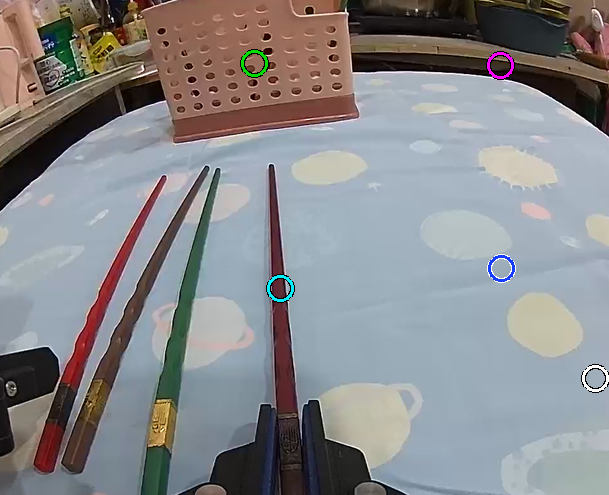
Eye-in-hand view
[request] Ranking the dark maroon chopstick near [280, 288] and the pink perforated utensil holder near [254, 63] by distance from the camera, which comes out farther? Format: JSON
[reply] {"value": "pink perforated utensil holder"}
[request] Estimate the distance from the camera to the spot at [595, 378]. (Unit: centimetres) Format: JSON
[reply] {"value_cm": 11.7}
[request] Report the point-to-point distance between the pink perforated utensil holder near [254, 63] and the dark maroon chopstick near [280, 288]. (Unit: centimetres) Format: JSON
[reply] {"value_cm": 25.2}
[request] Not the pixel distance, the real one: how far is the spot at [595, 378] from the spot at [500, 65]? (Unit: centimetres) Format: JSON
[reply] {"value_cm": 76.6}
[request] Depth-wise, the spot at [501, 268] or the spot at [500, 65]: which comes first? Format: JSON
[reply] {"value": "spot at [501, 268]"}
